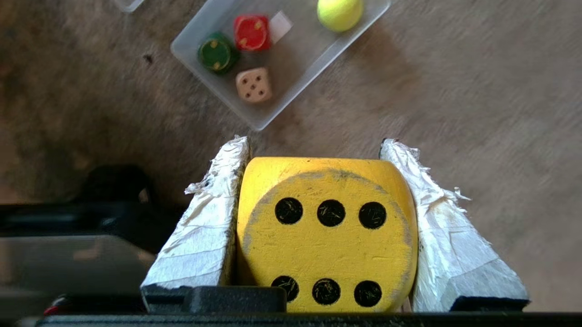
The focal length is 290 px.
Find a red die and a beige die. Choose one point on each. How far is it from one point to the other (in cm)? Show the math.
Red die: at (251, 25), depth ≈ 43.2 cm
Beige die: at (253, 85), depth ≈ 47.1 cm
Difference in the image plane ≈ 7.9 cm
Depth difference = 47.1 − 43.2 = 3.9 cm
Distance = √(difference in the image plane² + depth difference²) = √(7.9² + 3.9²) = 8.8 cm
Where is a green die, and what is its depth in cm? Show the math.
Position in the image: (219, 55)
Edges: (205, 67), (230, 41)
Size in the image = √((230 − 205)² + (67 − 41)²) = 36 px
Real size ≈ 5.6 cm
Distance = focal length × real size ÷ size in the image = 290 × 5.6 ÷ 36 = 45.1 cm
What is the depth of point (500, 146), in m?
0.551
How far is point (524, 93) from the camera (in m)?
0.512
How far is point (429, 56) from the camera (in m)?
0.490
